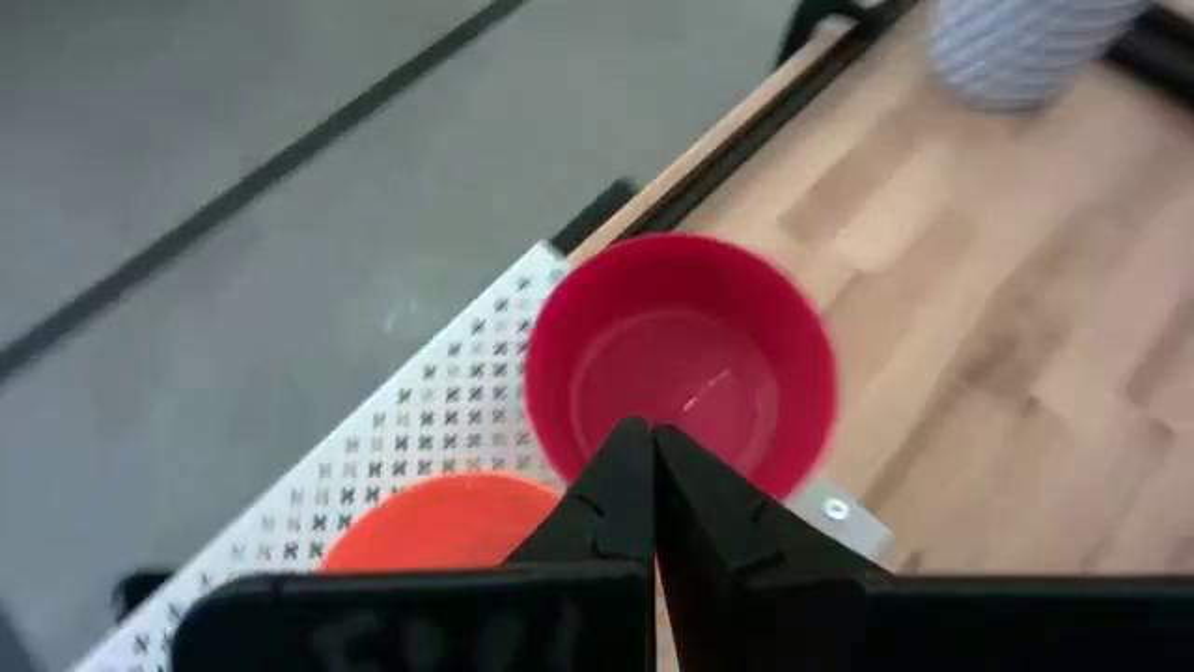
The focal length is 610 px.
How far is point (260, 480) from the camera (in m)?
1.237
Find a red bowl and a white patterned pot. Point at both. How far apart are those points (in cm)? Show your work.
Red bowl: pixel (678, 336), depth ≈ 28.4 cm
White patterned pot: pixel (1013, 47), depth ≈ 46.3 cm
Gap across the image ≈ 36.2 cm
Depth gap = 46.3 - 28.4 = 17.9 cm
Distance = √(gap across the image² + depth gap²) = √(36.2² + 17.9²) = 40.4 cm
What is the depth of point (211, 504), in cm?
121.9
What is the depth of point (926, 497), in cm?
40.0
